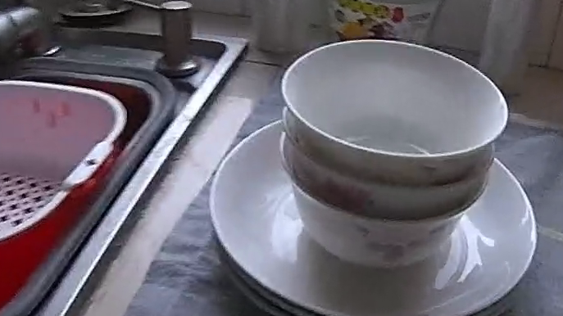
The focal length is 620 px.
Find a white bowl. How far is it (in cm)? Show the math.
Position in the image: (368, 199)
Endpoints: (285, 169), (476, 200)
Size in the image = √((476 - 285)² + (200 - 169)²) = 193 px
Actual size ≈ 9.8 cm
Distance = focal length · actual size / size in the image = 620 · 9.8 / 193 = 31.5 cm
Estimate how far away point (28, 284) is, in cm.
35.3
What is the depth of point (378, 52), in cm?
34.0
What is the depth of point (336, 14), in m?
0.544
